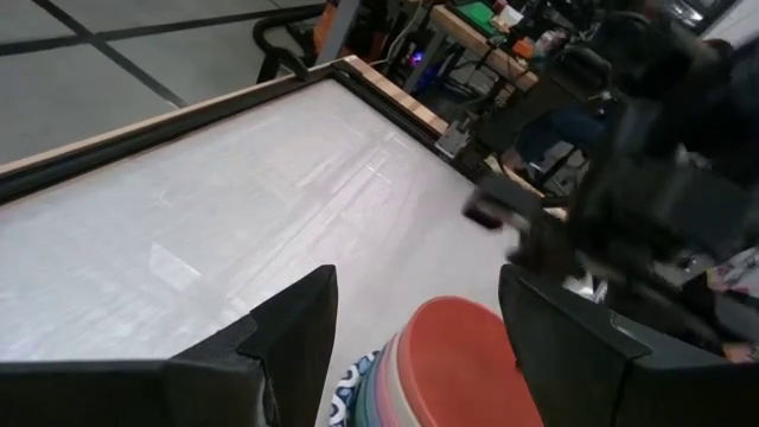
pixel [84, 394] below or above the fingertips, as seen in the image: below
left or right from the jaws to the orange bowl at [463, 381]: right
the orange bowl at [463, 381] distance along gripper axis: 17.2 centimeters
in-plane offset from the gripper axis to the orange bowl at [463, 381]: right 6.0 centimeters / down 19.6 centimeters
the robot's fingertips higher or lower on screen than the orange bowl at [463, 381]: higher
